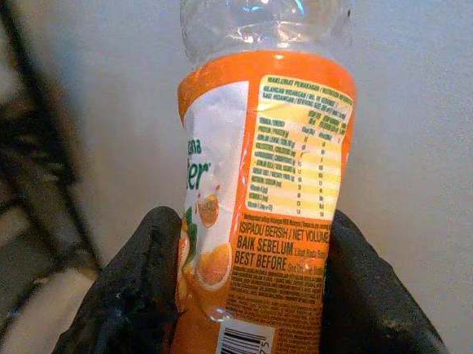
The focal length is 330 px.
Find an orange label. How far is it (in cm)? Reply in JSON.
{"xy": [267, 115], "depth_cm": 7.0}
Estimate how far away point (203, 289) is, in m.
0.070
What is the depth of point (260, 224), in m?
0.068
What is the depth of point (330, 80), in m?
0.073
